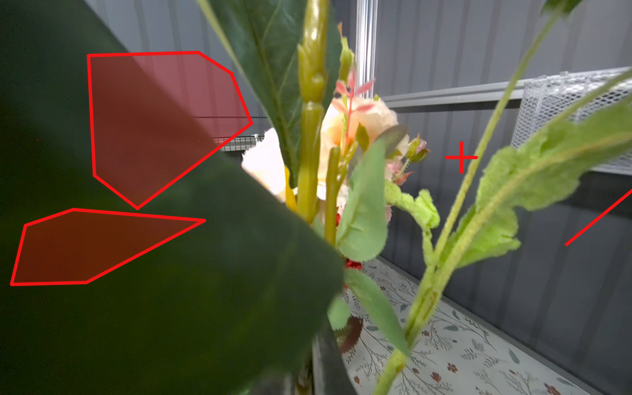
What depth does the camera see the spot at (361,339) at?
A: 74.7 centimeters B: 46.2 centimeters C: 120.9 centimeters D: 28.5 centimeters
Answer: B: 46.2 centimeters
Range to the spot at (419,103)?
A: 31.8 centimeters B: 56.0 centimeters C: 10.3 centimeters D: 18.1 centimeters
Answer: B: 56.0 centimeters
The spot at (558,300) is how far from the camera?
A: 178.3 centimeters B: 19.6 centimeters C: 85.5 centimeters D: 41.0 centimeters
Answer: D: 41.0 centimeters
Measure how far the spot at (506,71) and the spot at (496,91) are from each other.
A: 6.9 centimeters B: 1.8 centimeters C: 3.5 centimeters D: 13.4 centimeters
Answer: C: 3.5 centimeters
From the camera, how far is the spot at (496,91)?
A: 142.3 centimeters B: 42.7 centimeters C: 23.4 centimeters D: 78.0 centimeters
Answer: B: 42.7 centimeters
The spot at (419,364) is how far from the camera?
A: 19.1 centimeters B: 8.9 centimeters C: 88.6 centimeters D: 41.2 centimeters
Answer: D: 41.2 centimeters
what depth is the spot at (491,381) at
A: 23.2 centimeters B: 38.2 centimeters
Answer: B: 38.2 centimeters
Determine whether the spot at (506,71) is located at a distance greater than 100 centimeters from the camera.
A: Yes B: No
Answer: B: No
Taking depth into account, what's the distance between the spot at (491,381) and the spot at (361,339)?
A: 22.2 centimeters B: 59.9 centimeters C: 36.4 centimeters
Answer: A: 22.2 centimeters
